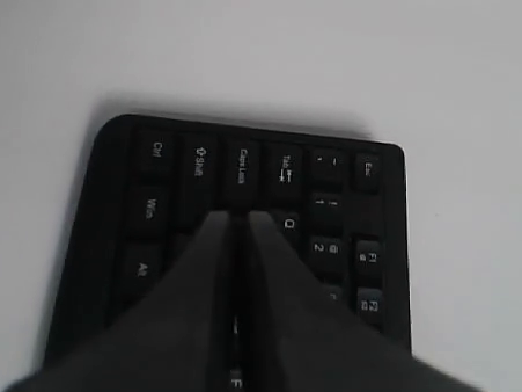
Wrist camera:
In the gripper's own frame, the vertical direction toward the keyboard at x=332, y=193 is down.
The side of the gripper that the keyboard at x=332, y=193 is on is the right.
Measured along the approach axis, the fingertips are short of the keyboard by 123 millimeters.
